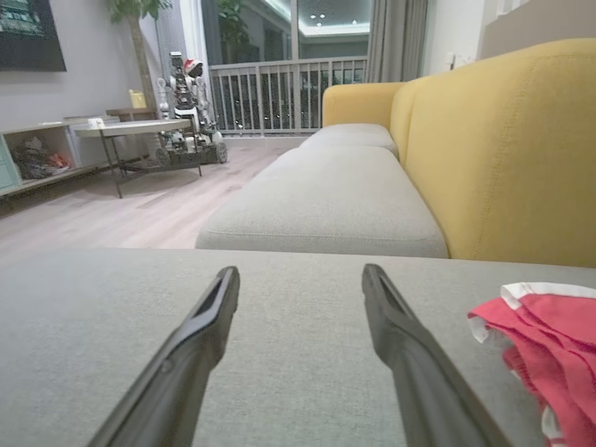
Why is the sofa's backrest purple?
The sofa's backrest isn't purple; it is yellow.
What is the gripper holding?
Nothing, it's empty.
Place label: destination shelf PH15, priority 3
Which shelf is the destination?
The destination shelf is PH15.
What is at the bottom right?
It is a piece of red fabric with white edges.
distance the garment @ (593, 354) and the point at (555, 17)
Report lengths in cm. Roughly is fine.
111
